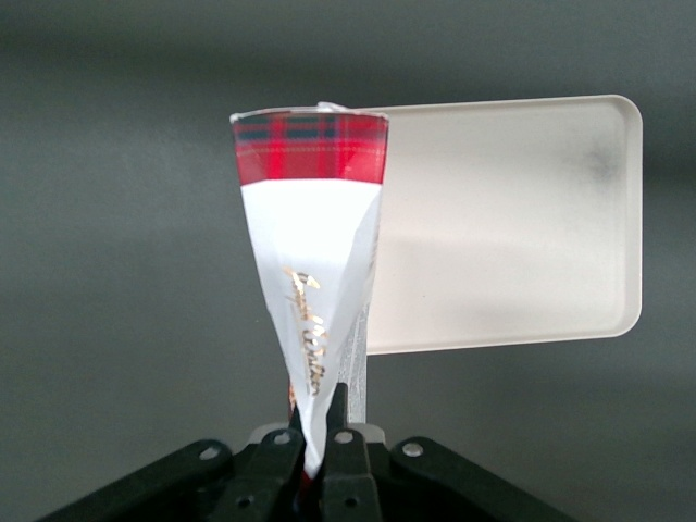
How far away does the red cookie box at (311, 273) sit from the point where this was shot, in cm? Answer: 12 centimetres
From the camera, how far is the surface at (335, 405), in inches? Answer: 5 inches
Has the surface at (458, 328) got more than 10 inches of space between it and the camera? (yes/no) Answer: Yes
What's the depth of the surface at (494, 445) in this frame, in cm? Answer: 49 centimetres
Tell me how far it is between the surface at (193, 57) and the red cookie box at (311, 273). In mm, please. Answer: 423 millimetres
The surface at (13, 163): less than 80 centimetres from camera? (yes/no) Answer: Yes
